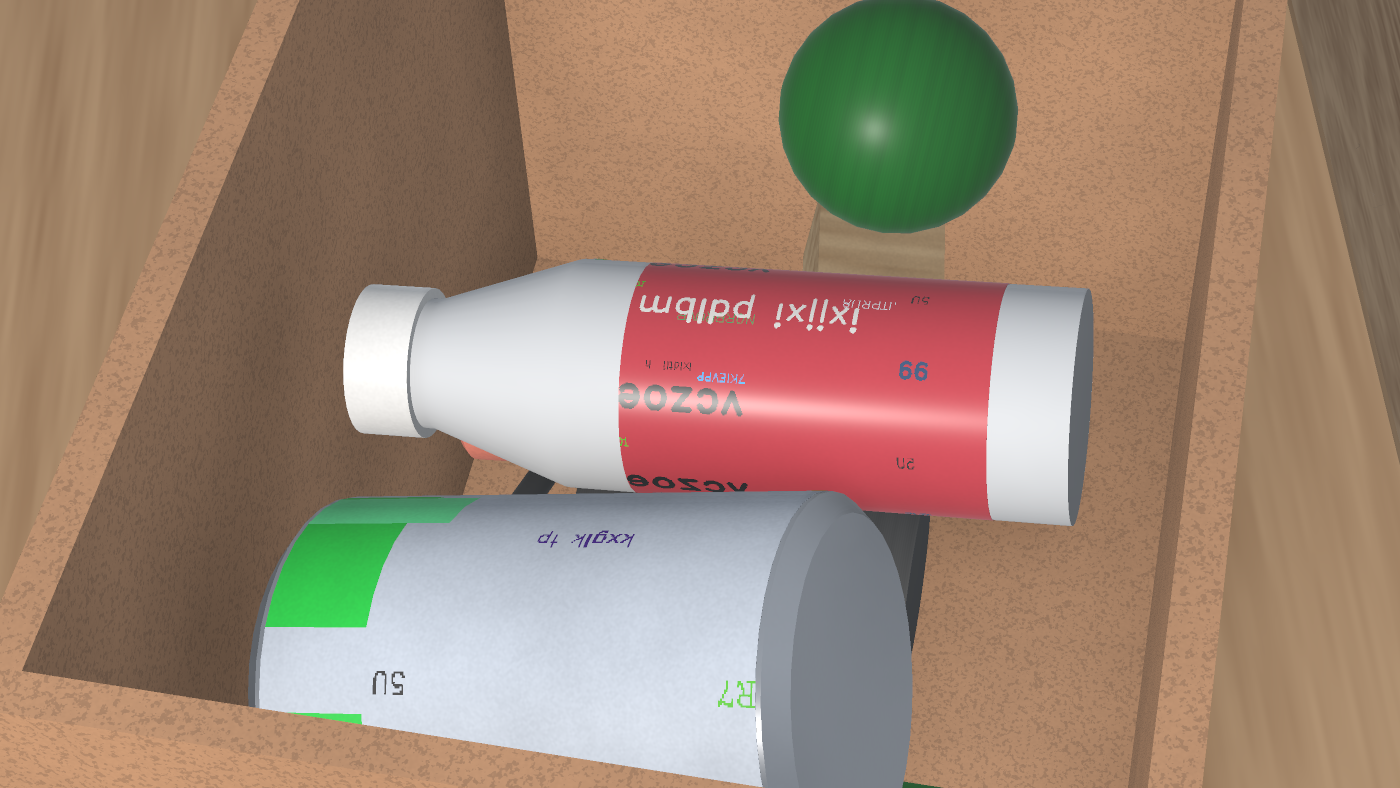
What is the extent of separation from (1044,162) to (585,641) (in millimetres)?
274

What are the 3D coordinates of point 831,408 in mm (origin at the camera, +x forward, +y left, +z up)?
(524, -24, -3)

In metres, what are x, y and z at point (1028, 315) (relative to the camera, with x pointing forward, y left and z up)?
(0.523, -0.061, 0.015)

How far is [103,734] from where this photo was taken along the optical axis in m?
0.458

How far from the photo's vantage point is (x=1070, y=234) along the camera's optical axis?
29.62 inches

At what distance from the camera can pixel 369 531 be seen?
53.9 cm

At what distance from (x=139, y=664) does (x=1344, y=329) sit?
1.278 feet

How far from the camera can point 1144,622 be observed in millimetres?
720

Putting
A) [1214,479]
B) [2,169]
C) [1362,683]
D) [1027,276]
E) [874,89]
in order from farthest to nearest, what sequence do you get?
[2,169], [1027,276], [1362,683], [874,89], [1214,479]

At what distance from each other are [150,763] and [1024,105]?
0.336 m

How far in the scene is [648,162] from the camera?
2.506ft

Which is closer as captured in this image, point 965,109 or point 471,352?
point 471,352

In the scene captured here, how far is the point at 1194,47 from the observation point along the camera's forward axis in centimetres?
69.1

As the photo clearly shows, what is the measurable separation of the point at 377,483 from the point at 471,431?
12.1cm

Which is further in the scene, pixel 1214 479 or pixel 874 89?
pixel 874 89

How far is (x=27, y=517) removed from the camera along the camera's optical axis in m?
0.759

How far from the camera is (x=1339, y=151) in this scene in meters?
1.863
